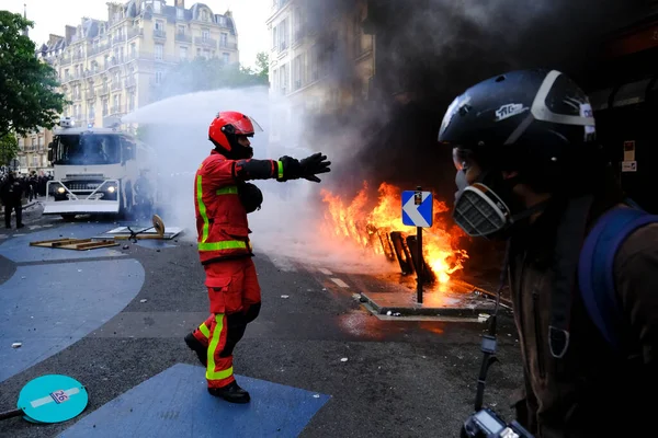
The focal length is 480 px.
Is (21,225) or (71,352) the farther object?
(21,225)

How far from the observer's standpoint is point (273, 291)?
6766 mm

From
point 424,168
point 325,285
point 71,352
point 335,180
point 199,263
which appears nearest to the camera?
point 71,352

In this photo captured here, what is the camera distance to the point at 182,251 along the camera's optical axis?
405 inches

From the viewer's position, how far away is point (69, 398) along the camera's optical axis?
3309 mm

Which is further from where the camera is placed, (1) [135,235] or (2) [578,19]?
(1) [135,235]

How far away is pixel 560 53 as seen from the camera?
7930mm

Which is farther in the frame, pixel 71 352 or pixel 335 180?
pixel 335 180

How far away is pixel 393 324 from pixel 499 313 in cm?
140

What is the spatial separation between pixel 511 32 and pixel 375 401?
7.20 m

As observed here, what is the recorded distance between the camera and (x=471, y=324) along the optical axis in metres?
5.36

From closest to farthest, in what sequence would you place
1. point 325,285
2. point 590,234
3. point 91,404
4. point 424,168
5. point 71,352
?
1. point 590,234
2. point 91,404
3. point 71,352
4. point 325,285
5. point 424,168

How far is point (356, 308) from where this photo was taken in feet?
19.6

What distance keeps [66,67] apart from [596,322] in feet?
275

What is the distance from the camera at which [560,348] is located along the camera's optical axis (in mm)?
1076

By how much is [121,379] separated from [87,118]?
239 ft

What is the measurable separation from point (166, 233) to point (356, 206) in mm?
5051

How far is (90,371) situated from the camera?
153 inches

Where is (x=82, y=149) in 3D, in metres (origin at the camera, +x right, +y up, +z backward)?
(-8.13, 2.30, -15.91)

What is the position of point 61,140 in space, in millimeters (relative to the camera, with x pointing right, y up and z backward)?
(-8783, 2579, -15852)

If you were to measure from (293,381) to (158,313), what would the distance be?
2.55 meters

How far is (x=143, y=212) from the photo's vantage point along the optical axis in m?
18.6

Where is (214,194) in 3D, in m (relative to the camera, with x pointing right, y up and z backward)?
(-0.79, 0.17, -3.33)
